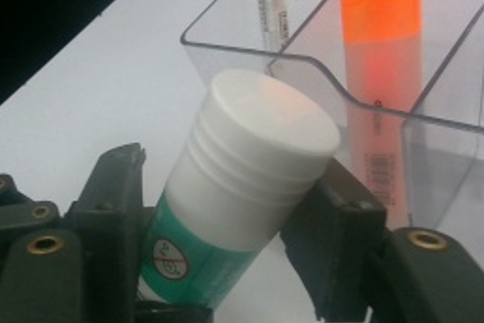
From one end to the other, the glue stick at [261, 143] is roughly 6 centimeters.
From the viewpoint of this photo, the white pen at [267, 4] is 17 centimeters away.
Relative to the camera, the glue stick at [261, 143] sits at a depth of 7 centimeters.
